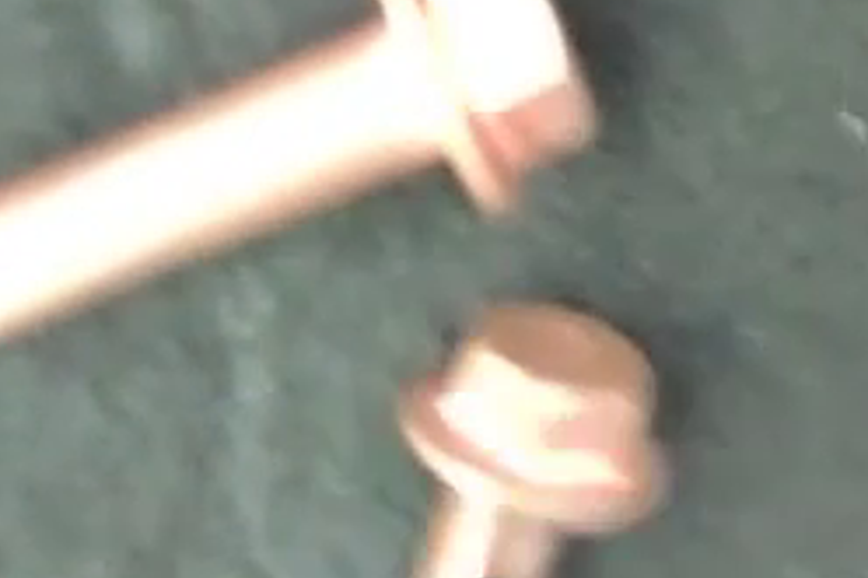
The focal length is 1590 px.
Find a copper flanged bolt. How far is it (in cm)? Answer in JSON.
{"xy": [530, 429], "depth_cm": 11.9}
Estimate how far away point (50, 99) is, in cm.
11.2
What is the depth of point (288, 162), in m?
0.108
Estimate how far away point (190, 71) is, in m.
0.112
